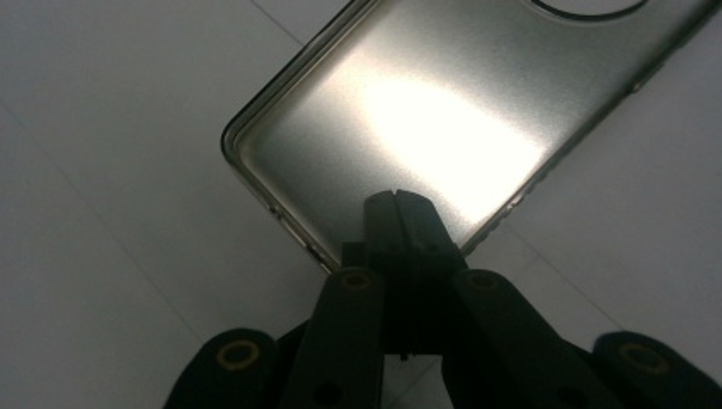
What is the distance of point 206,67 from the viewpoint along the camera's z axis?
0.131 meters

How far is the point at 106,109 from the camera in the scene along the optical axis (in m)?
0.134

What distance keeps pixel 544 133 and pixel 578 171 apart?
1.5 cm

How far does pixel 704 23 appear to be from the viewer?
4.32 inches

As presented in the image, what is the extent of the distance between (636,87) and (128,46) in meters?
0.173

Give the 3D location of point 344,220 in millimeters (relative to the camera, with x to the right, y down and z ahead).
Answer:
(-5, 5, 117)

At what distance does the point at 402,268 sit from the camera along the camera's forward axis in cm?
7.5

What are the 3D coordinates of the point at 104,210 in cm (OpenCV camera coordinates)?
(-9.0, 0.2, 12.9)

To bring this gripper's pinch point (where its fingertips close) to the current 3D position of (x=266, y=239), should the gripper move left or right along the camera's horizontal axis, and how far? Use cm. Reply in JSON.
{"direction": "left", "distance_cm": 3.9}

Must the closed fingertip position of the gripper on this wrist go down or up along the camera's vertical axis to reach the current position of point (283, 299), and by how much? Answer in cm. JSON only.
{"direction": "down", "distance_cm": 2.3}

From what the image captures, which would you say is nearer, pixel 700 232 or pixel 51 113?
pixel 700 232

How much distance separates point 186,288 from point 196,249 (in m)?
0.013

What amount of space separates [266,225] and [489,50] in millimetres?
91

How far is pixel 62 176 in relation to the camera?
13.3cm

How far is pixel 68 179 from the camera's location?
133 millimetres

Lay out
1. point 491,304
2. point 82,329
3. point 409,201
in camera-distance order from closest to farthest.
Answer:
point 491,304
point 409,201
point 82,329

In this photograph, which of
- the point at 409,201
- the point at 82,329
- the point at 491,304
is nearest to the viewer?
the point at 491,304

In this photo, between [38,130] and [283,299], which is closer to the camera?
[283,299]

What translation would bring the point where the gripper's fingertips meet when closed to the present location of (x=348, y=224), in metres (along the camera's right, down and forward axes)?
(-0.013, 0.000, 0.005)

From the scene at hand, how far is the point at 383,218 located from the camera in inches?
3.43

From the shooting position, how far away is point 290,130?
0.406 feet

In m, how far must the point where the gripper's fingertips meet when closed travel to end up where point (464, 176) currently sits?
0.028

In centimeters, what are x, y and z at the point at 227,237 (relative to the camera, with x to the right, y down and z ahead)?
(-4.4, 1.1, 12.2)

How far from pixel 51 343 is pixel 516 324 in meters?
0.149

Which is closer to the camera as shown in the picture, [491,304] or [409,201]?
[491,304]

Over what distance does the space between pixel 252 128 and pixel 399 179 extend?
0.172 ft

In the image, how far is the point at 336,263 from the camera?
0.115 metres
